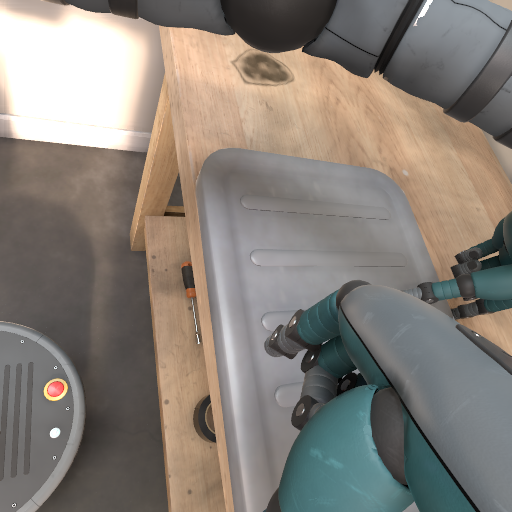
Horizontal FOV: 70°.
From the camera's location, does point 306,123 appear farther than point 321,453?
Yes

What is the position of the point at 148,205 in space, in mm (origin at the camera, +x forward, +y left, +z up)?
(1022, 303, 142)

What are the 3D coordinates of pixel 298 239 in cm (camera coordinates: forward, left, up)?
(38.8, -4.6, 1.8)

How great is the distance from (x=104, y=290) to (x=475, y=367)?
121.4cm

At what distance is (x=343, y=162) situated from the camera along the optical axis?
507 mm

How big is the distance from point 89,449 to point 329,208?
0.959 metres

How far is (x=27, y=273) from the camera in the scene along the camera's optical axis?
3.606 ft

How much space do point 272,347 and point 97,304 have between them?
1.075 meters

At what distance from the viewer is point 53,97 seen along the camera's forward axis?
1166 mm

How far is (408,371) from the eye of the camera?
89mm

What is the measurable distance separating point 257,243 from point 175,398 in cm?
66.1

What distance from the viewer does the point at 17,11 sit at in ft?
3.022

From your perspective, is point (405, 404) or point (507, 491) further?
point (405, 404)

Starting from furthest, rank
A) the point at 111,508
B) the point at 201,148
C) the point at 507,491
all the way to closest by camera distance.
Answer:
the point at 111,508
the point at 201,148
the point at 507,491

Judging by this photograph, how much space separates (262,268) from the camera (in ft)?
1.161

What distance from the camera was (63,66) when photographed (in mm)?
1078

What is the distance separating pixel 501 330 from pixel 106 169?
4.316 feet

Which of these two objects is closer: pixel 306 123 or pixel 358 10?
pixel 358 10

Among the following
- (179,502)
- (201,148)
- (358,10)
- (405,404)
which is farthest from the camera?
(179,502)

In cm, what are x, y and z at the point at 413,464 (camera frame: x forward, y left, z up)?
(7.6, -3.3, -4.4)

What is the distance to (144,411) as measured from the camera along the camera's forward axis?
1.064 metres

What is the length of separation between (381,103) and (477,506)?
655 millimetres

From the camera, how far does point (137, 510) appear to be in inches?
37.75
